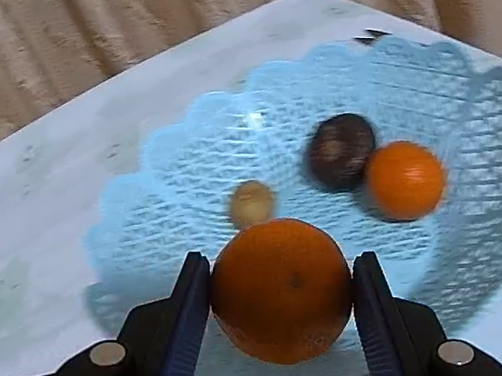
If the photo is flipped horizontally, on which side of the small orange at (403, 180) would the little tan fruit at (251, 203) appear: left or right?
right
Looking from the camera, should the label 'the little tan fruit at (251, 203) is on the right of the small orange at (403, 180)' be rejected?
yes
